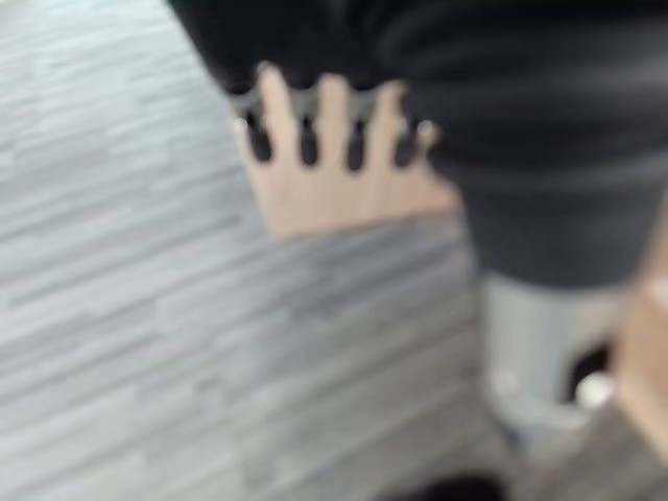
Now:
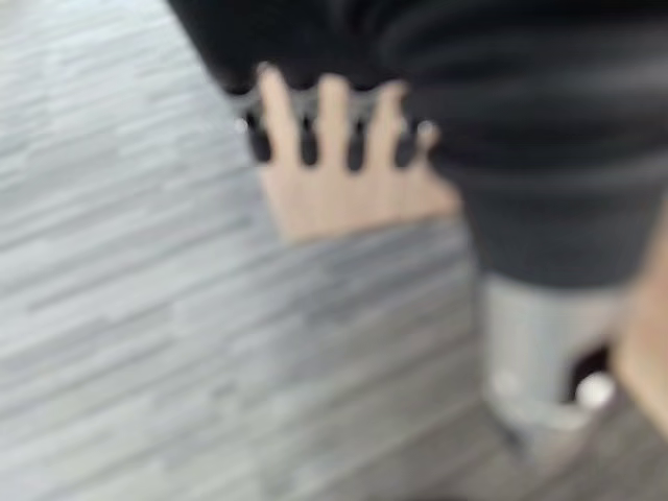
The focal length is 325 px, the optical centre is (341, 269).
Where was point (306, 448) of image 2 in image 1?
[288, 439]
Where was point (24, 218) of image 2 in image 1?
[10, 215]
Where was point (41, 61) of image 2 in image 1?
[33, 62]
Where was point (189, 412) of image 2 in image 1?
[172, 405]
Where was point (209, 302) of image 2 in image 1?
[195, 297]
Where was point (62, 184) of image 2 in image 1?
[49, 182]
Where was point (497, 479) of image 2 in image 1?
[474, 467]
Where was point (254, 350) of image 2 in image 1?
[238, 344]
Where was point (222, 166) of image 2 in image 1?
[212, 167]
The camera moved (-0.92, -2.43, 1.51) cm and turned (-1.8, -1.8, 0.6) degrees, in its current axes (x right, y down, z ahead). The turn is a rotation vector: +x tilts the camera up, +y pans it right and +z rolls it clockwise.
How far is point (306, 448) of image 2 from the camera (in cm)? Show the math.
Same point in image 1: (288, 439)
Lens distortion: small
Corrected for the turn = (288, 439) rotated by (1.8, 1.8, -0.6) degrees = (301, 426)
Parallax in y = 426 - 448 = -22 px
Pixels from centre = 426 - 269 = 157 px
Depth = (focal length * move down - pixels from centre * move ahead) / parallax = (325 * (-2.43) - 157 * 1.51) / (-22) = (-789.75 - 237.07) / (-22) = -1026.82 / (-22) = 46.7 cm
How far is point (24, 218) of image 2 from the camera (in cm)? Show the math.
Same point in image 1: (10, 215)
Lens distortion: small
Corrected for the turn = (10, 215) rotated by (1.8, 1.8, -0.6) degrees = (28, 210)
Parallax in y = 210 - 218 = -8 px, too small to triangulate
Estimated depth ≈ 74.6 cm
